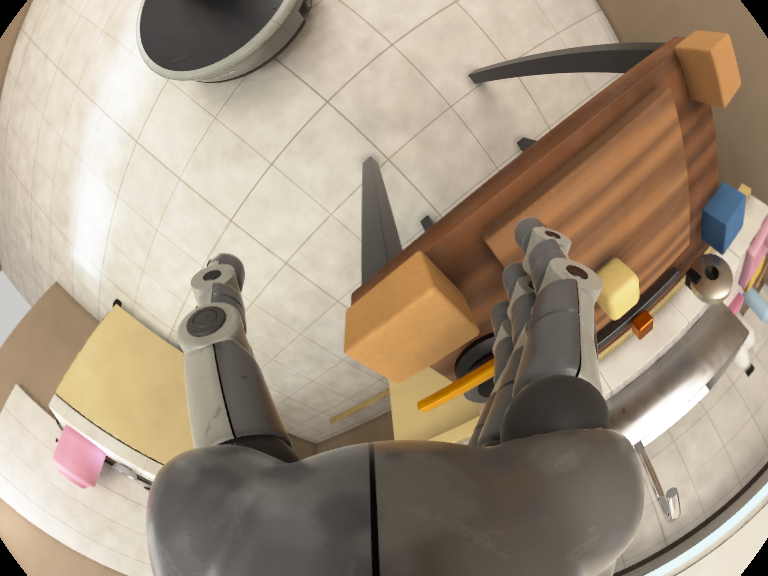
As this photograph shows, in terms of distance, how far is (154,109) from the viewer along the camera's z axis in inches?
27.42

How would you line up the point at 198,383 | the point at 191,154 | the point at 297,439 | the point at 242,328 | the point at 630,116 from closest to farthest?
the point at 198,383 < the point at 242,328 < the point at 630,116 < the point at 191,154 < the point at 297,439

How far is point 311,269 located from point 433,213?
1.955 ft

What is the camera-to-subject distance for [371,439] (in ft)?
6.416

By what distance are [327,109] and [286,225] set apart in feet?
1.652

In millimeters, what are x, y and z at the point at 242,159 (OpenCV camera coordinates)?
(-557, -506, 908)

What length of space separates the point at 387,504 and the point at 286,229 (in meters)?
1.191

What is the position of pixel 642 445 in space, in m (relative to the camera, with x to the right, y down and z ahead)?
(0.912, 0.556, 0.549)

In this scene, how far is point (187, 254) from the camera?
1119 millimetres

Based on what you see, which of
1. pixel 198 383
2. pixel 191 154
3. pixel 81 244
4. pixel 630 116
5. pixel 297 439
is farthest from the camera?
pixel 297 439

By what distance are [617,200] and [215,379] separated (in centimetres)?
34.1

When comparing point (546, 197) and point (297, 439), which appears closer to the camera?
point (546, 197)

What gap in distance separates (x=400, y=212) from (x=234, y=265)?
101.7 centimetres

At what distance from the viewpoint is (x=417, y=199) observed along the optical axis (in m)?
1.073

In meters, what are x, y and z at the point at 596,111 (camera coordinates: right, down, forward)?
(0.203, -0.169, 0.170)

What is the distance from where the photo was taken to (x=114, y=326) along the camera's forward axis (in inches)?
43.71

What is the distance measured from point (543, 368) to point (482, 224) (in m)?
0.205

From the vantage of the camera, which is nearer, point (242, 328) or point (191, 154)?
point (242, 328)

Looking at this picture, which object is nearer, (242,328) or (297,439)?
(242,328)

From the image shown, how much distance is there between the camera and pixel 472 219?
23.2 centimetres

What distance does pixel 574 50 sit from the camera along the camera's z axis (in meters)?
0.294

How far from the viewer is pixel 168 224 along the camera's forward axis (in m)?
1.015

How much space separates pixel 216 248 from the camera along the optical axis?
1.121 metres
